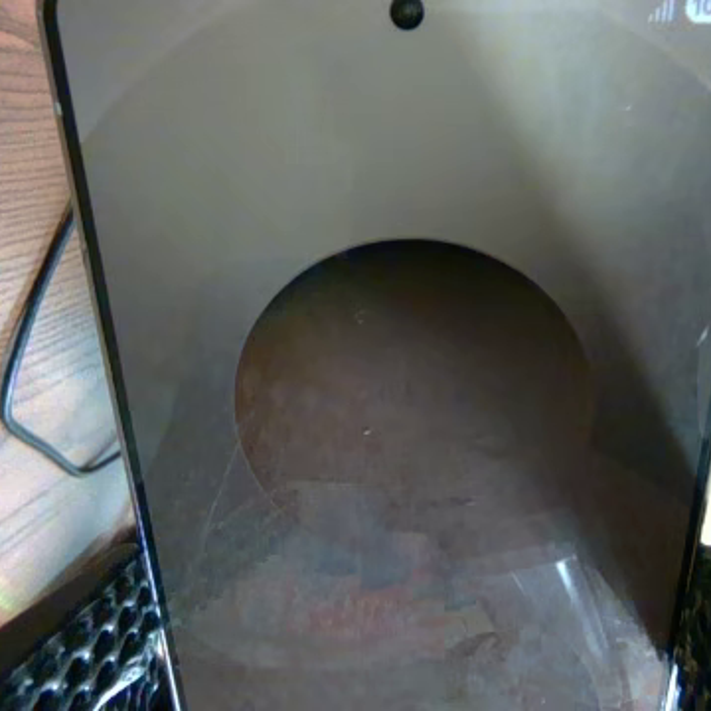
What's the offset between my fingertips and the phone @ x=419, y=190, per axis of my own frame? -> That's 1 mm to the right, 57 mm up and 3 mm forward.
